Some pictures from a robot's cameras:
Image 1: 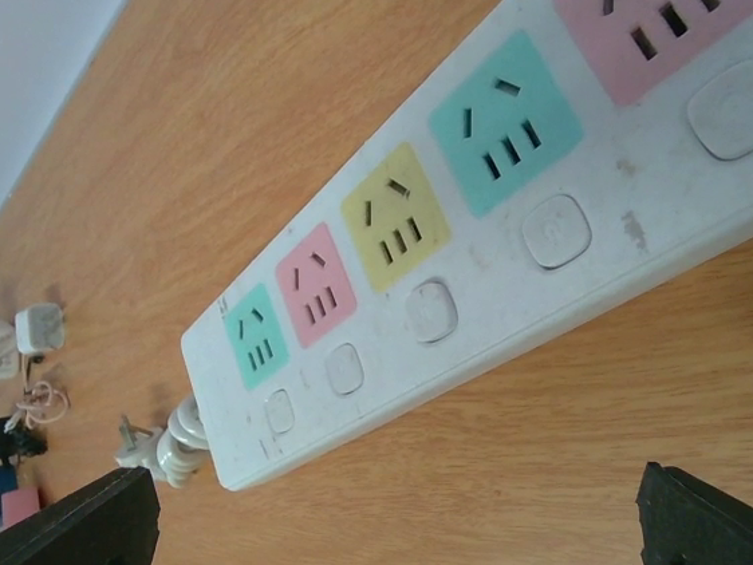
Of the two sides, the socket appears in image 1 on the right.
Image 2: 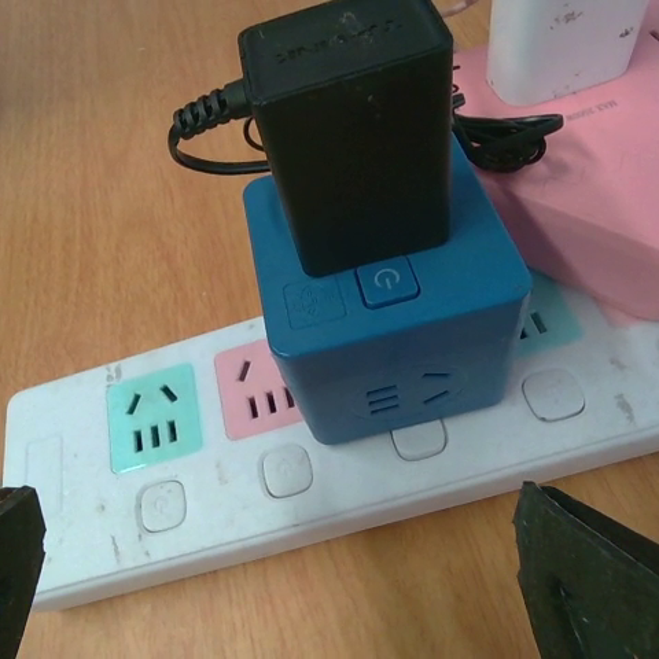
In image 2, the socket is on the left.
